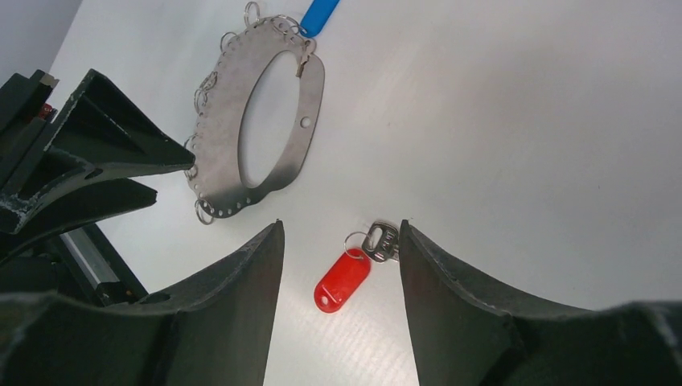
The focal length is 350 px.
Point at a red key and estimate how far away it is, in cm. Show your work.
Location: (344, 277)
Edges: (329, 270), (354, 291)
Size in the image = √((354 − 329)² + (291 − 270)²) = 33 px
Real size ≈ 2.1 cm
Depth = focal length × real size / size in the image = 350 × 2.1 / 33 = 22.3 cm
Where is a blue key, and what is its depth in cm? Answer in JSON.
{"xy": [311, 28], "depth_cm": 27.5}
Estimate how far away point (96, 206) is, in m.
0.23
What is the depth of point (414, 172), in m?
0.22
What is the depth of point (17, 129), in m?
0.17
